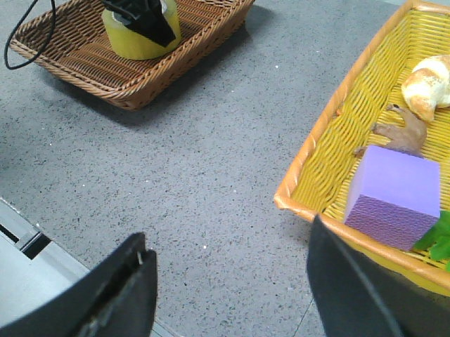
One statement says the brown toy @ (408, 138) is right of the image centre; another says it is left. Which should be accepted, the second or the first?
The first.
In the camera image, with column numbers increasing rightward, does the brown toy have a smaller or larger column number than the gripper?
Larger.
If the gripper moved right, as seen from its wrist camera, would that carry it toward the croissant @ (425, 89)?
Yes.
